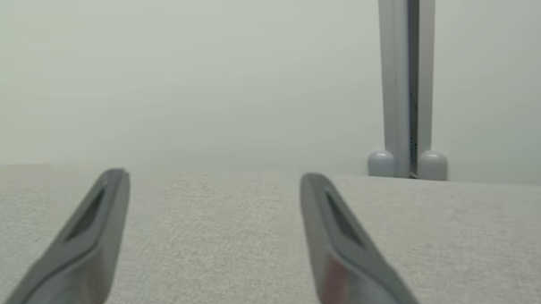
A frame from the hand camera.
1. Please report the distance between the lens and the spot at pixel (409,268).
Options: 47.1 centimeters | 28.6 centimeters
28.6 centimeters
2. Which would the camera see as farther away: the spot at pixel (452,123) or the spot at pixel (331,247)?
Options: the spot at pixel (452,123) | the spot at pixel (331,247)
the spot at pixel (452,123)
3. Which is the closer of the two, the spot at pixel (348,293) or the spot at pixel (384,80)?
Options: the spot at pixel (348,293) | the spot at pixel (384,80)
the spot at pixel (348,293)
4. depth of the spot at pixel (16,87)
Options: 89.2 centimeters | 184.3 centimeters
89.2 centimeters
